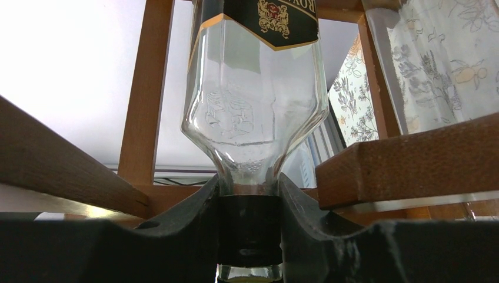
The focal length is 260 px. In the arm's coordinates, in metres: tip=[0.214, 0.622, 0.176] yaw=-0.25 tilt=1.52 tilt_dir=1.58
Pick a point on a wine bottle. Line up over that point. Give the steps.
Wine bottle: at (257, 106)
Going straight down, the gripper lands at: (483, 187)
Gap right in the image ≈ 0.052 m (measured parallel to the ground, though from here the point appears left of the landing spot)
Gap up in the image ≈ 0.013 m
Image right, in the arm's axes = (cos(yaw), sin(yaw)) = (cos(-0.25), sin(-0.25)) = (0.969, -0.247)
Image up, in the arm's axes = (-sin(yaw), cos(yaw)) = (0.247, 0.969)
Move = gap right × image right + gap up × image up = 0.052 × (0.969, -0.247) + 0.013 × (0.247, 0.969) = (0.054, 0.000) m
New position = tip + move = (0.214, 0.622) + (0.054, 0.000) = (0.268, 0.622) m
Distance to move = √(0.054² + 0.000²) = 0.054 m
Lined up to begin with (within 0.02 m)? 0.054 ≥ 0.02, so no
